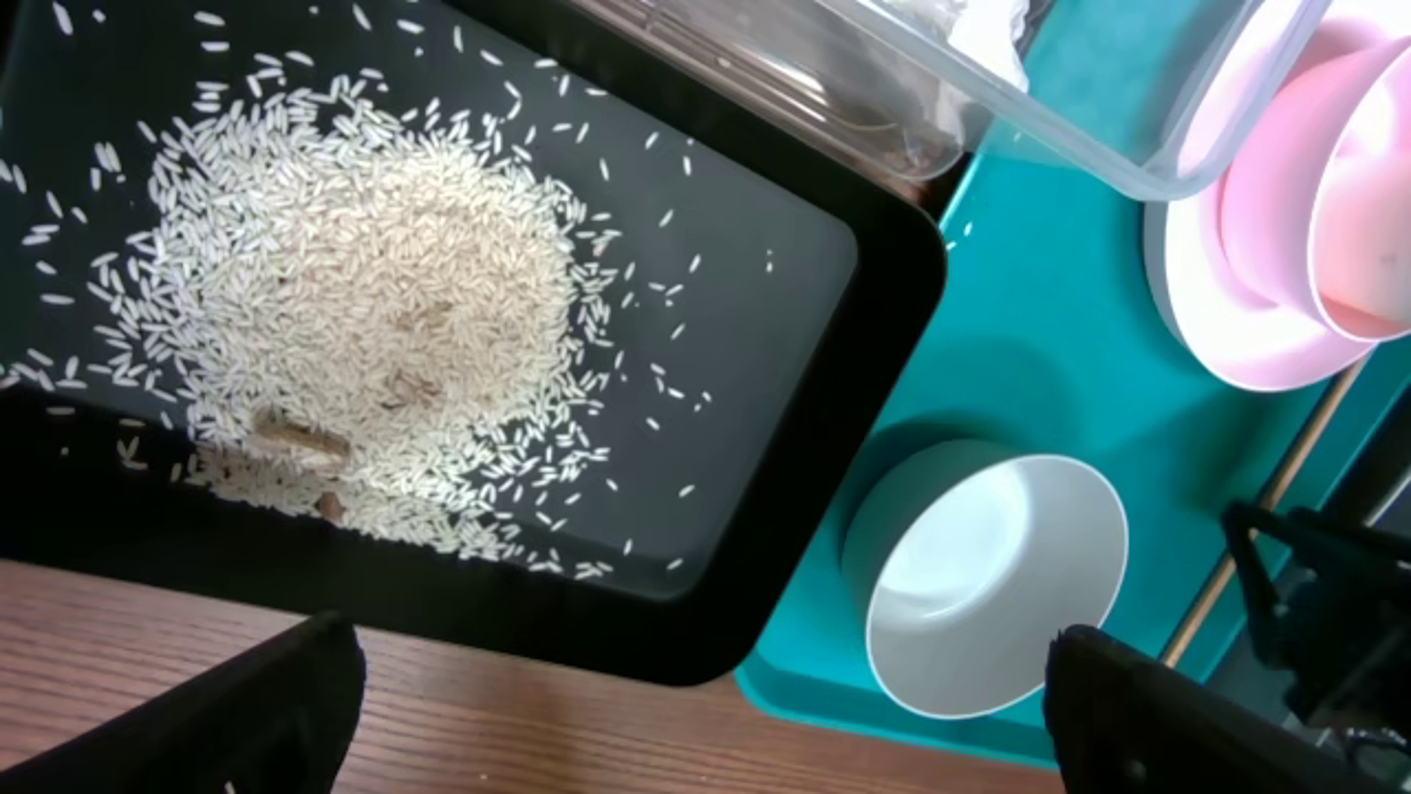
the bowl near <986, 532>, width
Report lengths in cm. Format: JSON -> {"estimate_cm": 11.8}
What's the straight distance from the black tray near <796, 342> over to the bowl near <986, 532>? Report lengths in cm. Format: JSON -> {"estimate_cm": 13.7}
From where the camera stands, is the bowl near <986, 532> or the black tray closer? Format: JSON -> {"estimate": "black tray"}
